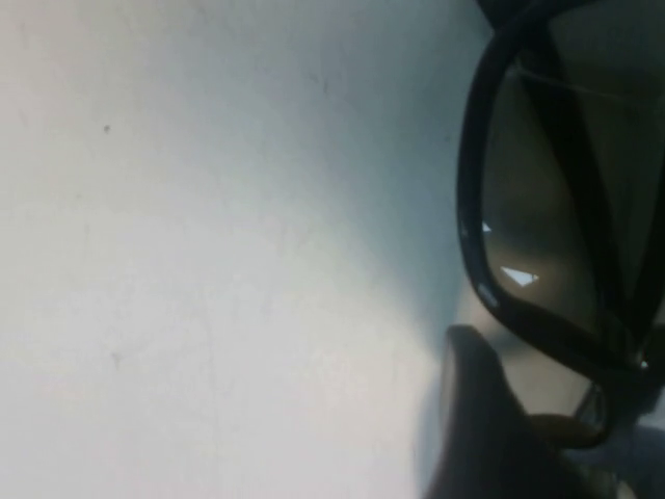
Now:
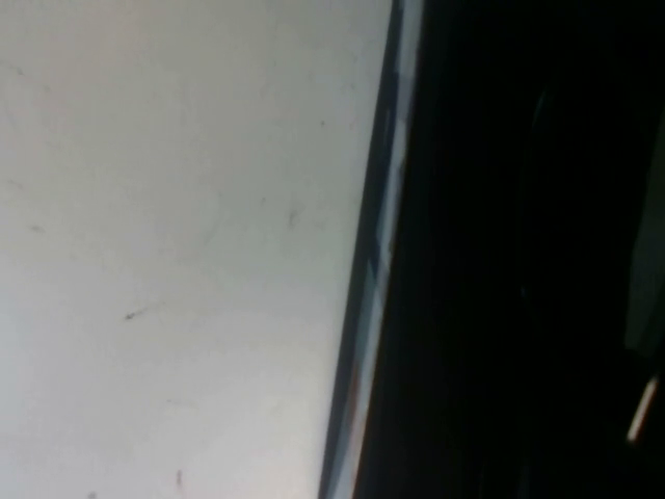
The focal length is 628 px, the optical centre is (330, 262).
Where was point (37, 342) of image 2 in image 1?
out of view
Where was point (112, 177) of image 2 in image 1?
out of view
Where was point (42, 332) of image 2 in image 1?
out of view
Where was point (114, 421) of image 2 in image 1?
out of view
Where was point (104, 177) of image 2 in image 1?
out of view
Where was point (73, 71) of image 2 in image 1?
out of view
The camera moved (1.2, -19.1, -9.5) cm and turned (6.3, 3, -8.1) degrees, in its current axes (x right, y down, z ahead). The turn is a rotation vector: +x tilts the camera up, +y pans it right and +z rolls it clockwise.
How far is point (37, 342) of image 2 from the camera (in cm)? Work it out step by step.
Same point in image 1: out of view, so can't triangulate
Depth ≈ 15.3 cm
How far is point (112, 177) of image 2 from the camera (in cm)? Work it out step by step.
Same point in image 1: out of view, so can't triangulate
Depth ≈ 14.0 cm
